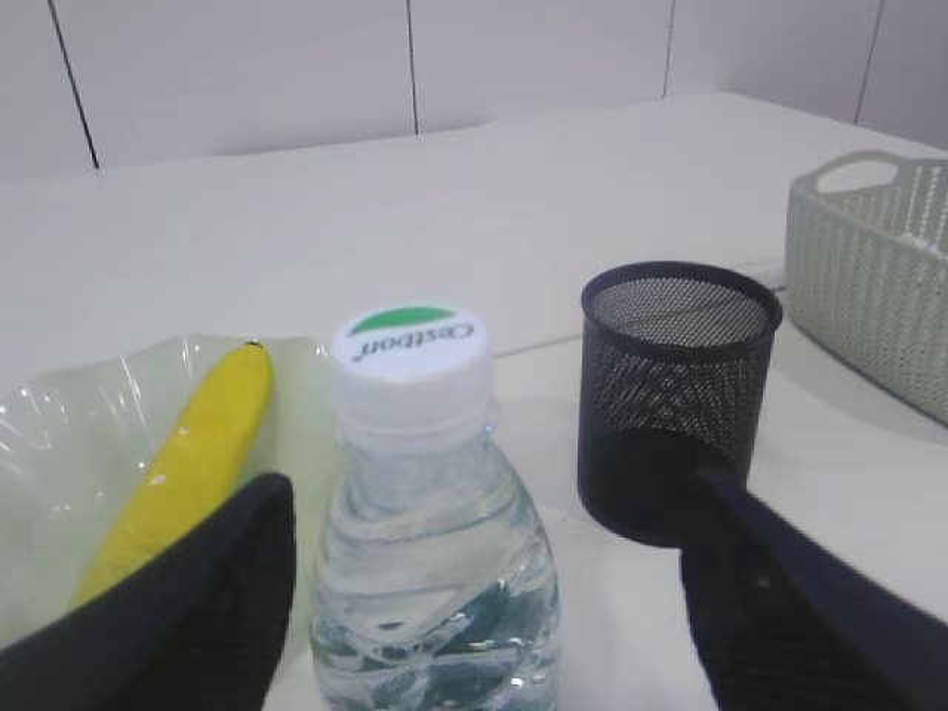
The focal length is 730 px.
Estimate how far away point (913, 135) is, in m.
1.292
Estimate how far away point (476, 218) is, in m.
0.698
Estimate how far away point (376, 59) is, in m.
0.928
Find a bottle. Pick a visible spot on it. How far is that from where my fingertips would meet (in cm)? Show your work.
Where the fingertips would meet: pixel (488, 522), depth ≈ 12.0 cm
Bottle: pixel (439, 600), depth ≈ 14.7 cm
Forward = object depth − fingertip depth = 14.7 − 12.0 = 2.7 cm
Right of the fingertips ≈ -0.9 cm
Down from the fingertips ≈ 2.2 cm
Total distance = √(forward² + right² + down²) = √(2.7² + (-0.9)² + 2.2²) = 3.6 cm
